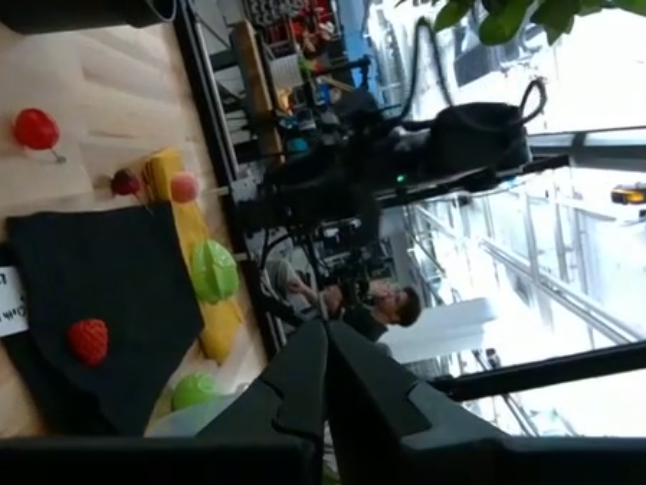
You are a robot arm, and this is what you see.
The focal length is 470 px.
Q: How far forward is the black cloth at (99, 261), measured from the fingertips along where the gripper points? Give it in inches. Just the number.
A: 8.7
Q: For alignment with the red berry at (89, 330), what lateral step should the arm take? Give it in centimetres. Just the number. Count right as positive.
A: -13.4
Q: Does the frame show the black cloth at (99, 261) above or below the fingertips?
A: above
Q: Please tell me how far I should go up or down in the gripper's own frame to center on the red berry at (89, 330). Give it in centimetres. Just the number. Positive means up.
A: -8.2
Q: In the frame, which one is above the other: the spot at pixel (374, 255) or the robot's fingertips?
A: the spot at pixel (374, 255)
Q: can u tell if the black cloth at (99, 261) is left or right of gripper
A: left
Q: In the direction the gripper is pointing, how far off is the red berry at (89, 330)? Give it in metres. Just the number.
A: 0.159
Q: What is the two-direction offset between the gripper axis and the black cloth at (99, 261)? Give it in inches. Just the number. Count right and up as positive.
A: -5.8, -2.3
